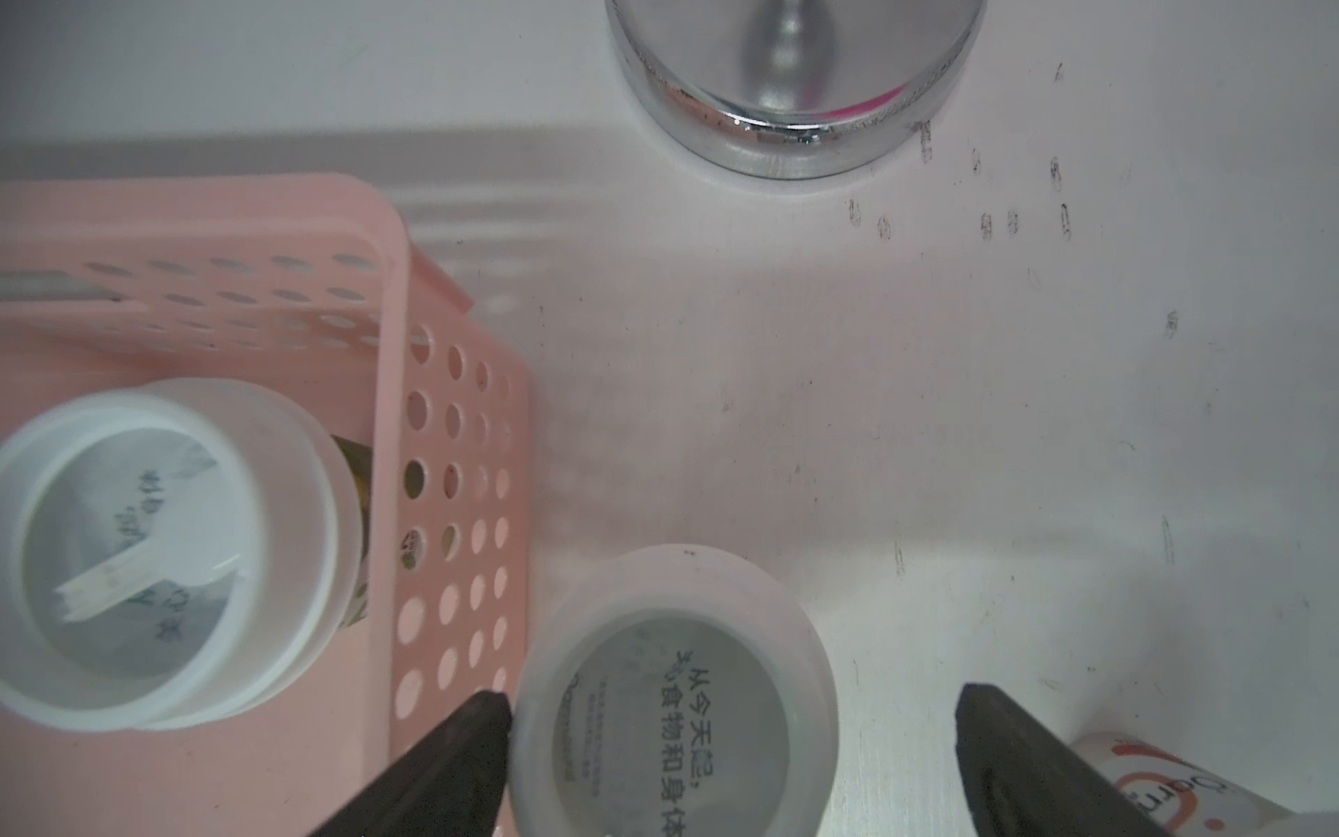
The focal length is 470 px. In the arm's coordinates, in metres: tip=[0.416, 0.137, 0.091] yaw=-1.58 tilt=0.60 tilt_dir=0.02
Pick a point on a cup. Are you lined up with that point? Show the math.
Cup: at (674, 696)
Where the gripper would land if it went straight down: (722, 702)
Offset right in the image ~ -0.010 m
Offset up in the image ~ 0.001 m
Image right, in the arm's axes = (cos(yaw), sin(yaw)) = (cos(-1.58), sin(-1.58)) = (-0.009, -1.000)
Image up, in the arm's axes = (-sin(yaw), cos(yaw)) = (1.000, -0.009)
Move = offset right * image right + offset up * image up = -0.010 * (-0.009, -1.000) + 0.001 * (1.000, -0.009) = (0.001, 0.010) m
Target = tip + move = (0.416, 0.137) + (0.001, 0.010) = (0.417, 0.147) m
Length of the move = sqrt(0.001**2 + 0.010**2) = 0.010 m
Lined up (within 0.02 m)? 0.010 < 0.02, so yes
